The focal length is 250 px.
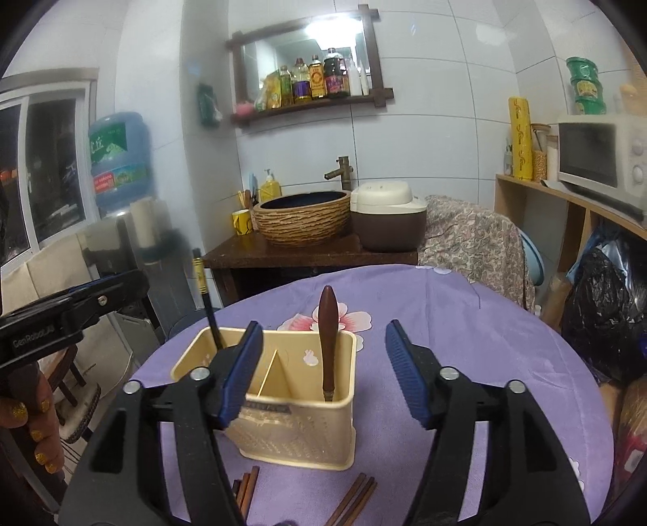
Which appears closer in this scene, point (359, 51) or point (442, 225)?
point (442, 225)

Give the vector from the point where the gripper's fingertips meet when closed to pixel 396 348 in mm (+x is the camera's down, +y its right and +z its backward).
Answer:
(2, 31, 27)

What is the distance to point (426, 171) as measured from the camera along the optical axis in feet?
3.33

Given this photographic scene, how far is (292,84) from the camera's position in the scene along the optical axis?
89.9cm

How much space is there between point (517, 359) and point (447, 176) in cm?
95.3

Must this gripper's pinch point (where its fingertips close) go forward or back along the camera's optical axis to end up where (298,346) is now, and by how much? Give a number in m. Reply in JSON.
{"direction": "forward", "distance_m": 0.072}

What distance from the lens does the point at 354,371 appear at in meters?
0.15

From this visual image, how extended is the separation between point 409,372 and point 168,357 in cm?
45.6

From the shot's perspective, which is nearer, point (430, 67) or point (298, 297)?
point (298, 297)

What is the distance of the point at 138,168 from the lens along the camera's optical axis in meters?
0.72

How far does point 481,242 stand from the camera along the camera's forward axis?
639 millimetres

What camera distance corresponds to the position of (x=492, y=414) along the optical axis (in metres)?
0.06

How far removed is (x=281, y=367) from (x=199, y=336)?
0.08 meters

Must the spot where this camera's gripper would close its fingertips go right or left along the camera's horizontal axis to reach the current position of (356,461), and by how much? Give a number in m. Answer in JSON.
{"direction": "right", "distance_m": 0.033}

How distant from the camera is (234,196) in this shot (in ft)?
3.71

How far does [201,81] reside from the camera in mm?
768

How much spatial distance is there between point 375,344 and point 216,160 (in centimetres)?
100.0

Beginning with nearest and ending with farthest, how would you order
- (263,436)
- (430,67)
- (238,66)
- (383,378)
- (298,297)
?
(263,436) → (383,378) → (298,297) → (430,67) → (238,66)

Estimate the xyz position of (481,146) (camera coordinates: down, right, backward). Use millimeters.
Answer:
(-537, 737, -902)

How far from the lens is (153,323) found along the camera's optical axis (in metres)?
0.80

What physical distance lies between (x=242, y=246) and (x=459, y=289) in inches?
30.79

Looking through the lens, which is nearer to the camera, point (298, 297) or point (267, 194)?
point (298, 297)

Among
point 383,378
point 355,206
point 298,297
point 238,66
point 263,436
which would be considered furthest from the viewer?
point 238,66

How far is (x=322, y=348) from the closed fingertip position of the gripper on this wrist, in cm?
6.5

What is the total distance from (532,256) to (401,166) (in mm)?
693

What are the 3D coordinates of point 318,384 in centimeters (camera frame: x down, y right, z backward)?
(11.7, -0.6, -21.5)

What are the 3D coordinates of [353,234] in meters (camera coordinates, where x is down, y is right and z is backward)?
(-0.097, 0.104, -0.885)
